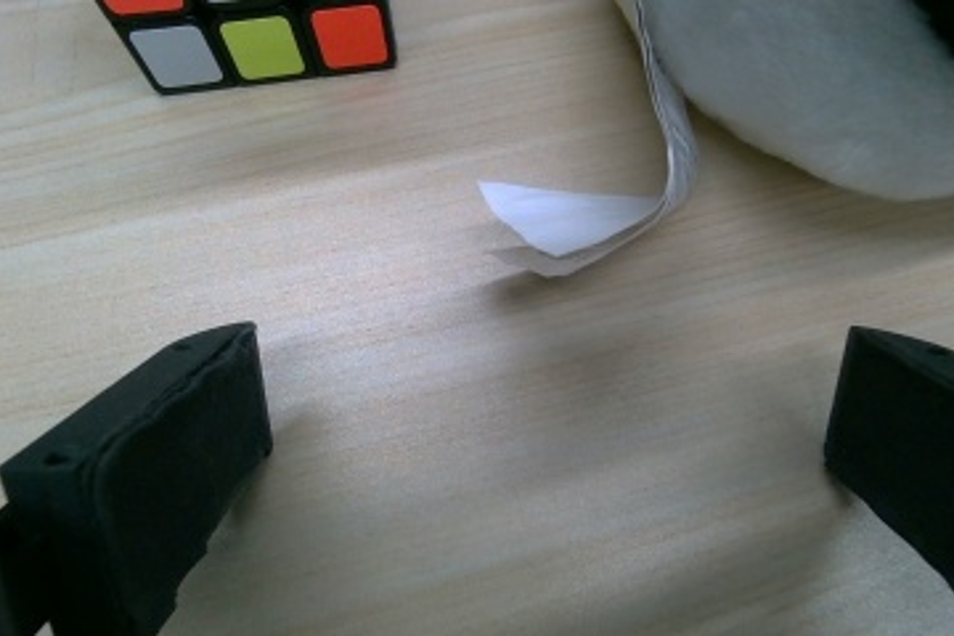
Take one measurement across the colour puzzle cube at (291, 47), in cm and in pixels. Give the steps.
Real size ≈ 5.5 cm
Opposite edges: (128, 47), (393, 47)
Size in the image = 393 - 128 = 265 px
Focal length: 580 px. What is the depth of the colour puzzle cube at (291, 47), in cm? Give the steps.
Depth = focal length × real size / size in the image = 580 × 5.5 / 265 = 12.0 cm
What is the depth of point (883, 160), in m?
0.09
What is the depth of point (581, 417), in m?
0.10
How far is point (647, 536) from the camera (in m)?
0.09
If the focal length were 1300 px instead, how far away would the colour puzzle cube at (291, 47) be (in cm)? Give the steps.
Depth = focal length × real size / size in the image = 1300 × 5.5 / 265 = 27.0 cm
